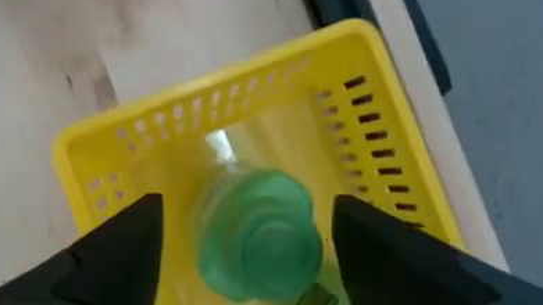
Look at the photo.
For this image, determine the depth of the spot at <525, 241>.
1: 43.5 centimeters 2: 72.5 centimeters 3: 26.1 centimeters 4: 120.9 centimeters
4
How far is the spot at <125, 172> located from the spot at <136, 25>?
1: 6.5 centimeters 2: 11.6 centimeters
1
In this picture, how far from the camera is the spot at <218, 40>?
1: 9.7 centimeters 2: 20.0 centimeters
2
Report the depth value at the spot at <520, 212>.
1: 31.7 centimeters 2: 16.2 centimeters 3: 120.6 centimeters 4: 61.8 centimeters
3
